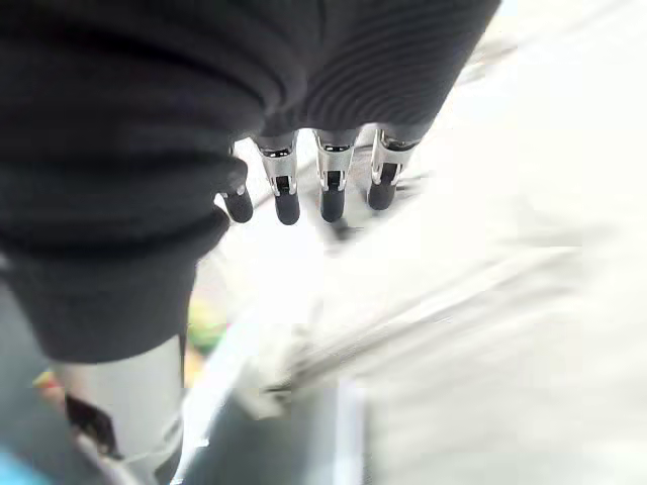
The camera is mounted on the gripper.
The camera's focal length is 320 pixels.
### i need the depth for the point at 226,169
6.5 cm

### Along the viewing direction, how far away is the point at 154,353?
9.2 cm

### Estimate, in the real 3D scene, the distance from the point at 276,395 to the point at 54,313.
103.0 cm

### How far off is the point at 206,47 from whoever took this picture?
4.7 cm

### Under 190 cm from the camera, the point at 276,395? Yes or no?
Yes

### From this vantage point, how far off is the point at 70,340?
7.7 cm

